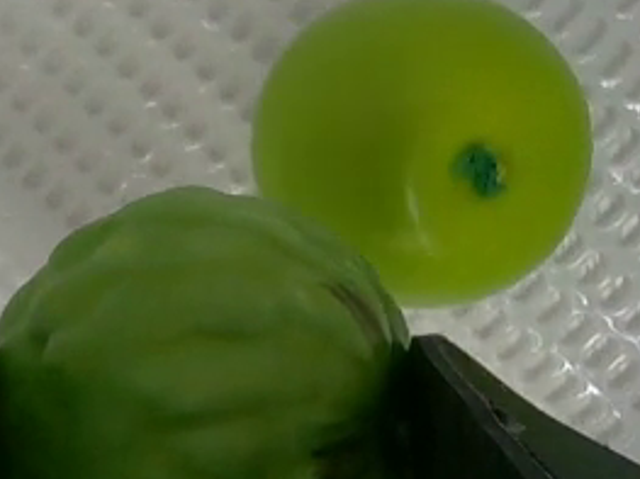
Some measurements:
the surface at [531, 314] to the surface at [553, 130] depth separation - 3 in
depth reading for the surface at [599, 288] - 11 in
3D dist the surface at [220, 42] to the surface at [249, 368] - 7 in
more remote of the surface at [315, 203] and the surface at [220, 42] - the surface at [220, 42]
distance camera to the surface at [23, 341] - 5 in
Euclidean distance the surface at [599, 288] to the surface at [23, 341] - 8 in
